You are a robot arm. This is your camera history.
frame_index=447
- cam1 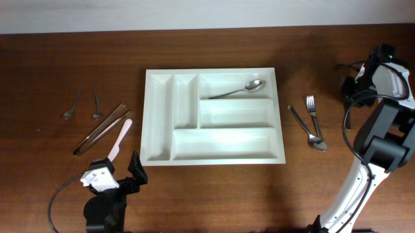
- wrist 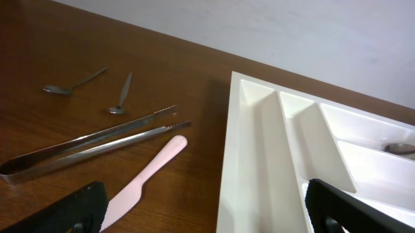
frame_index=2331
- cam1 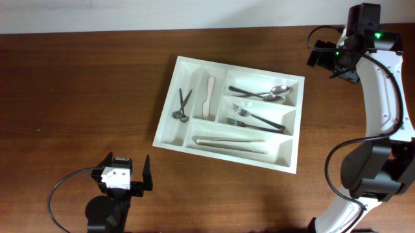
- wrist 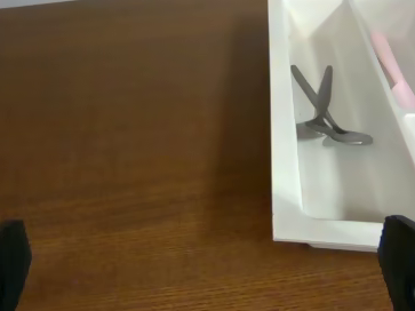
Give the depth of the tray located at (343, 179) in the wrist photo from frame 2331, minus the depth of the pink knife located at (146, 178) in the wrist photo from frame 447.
47 mm
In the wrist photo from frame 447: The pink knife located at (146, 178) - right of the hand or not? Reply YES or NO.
NO
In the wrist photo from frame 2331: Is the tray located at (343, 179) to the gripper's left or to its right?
right
